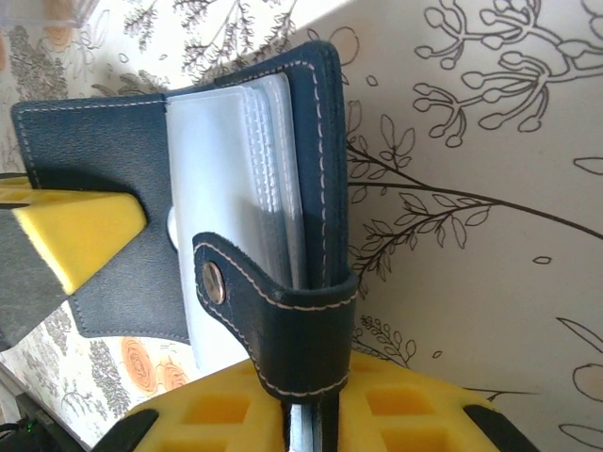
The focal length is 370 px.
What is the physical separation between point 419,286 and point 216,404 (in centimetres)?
5.3

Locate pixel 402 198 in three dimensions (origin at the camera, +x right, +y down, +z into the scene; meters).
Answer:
(0.023, -0.007, 0.087)

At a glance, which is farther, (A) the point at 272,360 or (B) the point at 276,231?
(B) the point at 276,231

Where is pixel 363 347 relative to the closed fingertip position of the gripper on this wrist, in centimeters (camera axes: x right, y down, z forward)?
(1.6, -0.1, 1.1)

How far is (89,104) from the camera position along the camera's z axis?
0.13m

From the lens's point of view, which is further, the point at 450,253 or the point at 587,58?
the point at 450,253

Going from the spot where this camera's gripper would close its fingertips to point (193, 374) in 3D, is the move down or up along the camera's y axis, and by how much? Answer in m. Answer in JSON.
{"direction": "down", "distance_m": 0.034}

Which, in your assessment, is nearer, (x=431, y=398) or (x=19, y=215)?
(x=431, y=398)

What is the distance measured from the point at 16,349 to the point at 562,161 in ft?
1.85

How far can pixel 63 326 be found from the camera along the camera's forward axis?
0.29 metres

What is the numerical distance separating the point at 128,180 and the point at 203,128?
59 mm

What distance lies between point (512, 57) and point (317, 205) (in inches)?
1.79

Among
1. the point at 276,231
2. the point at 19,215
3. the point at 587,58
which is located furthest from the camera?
the point at 19,215

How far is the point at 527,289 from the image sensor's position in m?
0.07

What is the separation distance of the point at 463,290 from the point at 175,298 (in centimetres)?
11.6

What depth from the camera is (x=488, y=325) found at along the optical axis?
0.08 m

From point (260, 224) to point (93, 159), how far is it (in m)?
0.09

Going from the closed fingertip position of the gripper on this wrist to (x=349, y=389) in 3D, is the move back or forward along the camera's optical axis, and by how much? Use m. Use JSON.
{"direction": "back", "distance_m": 0.025}

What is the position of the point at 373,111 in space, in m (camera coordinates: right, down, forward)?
(0.016, -0.027, 0.087)

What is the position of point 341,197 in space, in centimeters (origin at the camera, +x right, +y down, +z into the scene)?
(0.7, -0.5, 6.9)

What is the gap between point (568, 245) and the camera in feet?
0.23

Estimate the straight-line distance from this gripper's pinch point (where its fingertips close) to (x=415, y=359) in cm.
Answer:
2.7

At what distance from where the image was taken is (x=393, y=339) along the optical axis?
9.7cm

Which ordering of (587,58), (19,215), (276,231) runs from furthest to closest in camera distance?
1. (19,215)
2. (276,231)
3. (587,58)

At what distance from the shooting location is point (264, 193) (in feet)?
0.28

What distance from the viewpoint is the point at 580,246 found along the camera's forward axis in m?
0.07

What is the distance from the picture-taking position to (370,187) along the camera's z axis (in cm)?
9.2
